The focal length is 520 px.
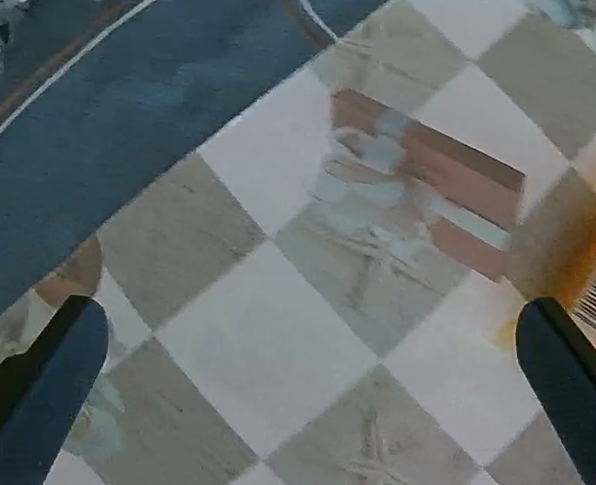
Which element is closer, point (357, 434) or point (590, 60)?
point (357, 434)

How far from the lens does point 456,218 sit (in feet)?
0.685

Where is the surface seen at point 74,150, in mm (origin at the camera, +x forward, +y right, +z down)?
(214, -101, -39)

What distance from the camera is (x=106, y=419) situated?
197mm

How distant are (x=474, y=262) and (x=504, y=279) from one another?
0.051 ft

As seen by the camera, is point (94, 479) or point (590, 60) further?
point (590, 60)

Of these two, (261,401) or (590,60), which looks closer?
(261,401)

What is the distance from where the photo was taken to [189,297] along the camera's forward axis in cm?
20.5

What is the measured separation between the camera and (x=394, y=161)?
213 mm

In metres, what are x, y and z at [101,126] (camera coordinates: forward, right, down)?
(0.216, -0.089, -0.050)

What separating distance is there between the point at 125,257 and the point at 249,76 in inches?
3.76

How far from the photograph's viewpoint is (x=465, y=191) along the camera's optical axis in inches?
8.29

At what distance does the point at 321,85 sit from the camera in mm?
218

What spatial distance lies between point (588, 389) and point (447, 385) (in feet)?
0.406

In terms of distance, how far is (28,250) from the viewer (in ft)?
0.682

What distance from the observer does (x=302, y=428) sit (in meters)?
0.196

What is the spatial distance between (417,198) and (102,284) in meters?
0.136

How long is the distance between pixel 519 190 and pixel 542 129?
0.109 feet

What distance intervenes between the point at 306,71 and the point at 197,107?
0.051 m

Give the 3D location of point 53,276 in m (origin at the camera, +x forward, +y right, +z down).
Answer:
(0.206, -0.106, 0.018)

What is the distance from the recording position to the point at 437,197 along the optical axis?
0.210 metres
